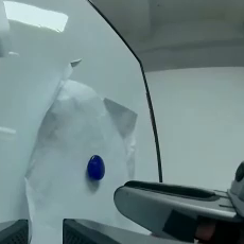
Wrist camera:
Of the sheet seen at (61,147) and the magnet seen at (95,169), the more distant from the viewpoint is the magnet.
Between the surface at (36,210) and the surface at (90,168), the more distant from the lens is the surface at (90,168).
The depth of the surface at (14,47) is 131 mm.
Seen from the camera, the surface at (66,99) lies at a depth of 175 mm.
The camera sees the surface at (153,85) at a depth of 1820 mm.
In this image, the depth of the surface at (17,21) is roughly 147 mm.
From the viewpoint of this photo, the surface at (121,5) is 1913 mm away.
